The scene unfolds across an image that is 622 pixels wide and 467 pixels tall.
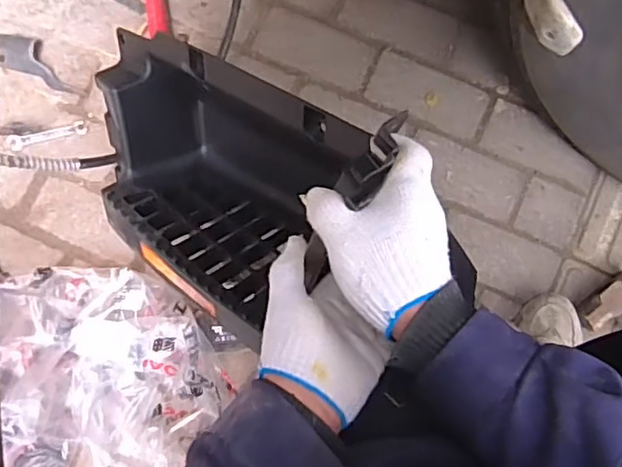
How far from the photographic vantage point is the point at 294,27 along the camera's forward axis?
989 mm

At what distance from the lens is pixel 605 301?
0.830m

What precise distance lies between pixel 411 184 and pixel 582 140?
0.508 m

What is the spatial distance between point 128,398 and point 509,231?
0.619 meters

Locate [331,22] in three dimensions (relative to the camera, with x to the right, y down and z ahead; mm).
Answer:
(38, -347, 986)

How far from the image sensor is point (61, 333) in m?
0.903

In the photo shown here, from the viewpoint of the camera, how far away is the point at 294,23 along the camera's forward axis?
992 mm

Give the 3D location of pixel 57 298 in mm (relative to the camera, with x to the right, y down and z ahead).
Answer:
(-365, 96, 899)

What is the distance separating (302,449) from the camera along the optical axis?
402mm

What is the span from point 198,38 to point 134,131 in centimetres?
27.3

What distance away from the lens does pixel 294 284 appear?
1.533ft

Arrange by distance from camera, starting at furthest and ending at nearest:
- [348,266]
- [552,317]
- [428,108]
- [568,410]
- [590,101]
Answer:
[428,108] → [552,317] → [590,101] → [348,266] → [568,410]

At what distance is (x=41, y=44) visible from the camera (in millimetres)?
1003

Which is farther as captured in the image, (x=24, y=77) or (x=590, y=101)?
(x=24, y=77)

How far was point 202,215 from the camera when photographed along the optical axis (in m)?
0.795

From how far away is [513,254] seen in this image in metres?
0.892

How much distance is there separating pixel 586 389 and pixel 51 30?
3.203ft

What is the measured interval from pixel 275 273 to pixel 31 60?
28.54 inches

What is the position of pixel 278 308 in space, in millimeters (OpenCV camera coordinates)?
(-23, 59, 460)

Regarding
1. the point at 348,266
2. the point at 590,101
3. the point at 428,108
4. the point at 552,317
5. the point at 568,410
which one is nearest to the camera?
the point at 568,410

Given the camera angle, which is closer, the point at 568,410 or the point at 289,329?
the point at 568,410

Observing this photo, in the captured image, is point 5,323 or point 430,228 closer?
point 430,228

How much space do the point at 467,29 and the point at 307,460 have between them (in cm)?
79.5
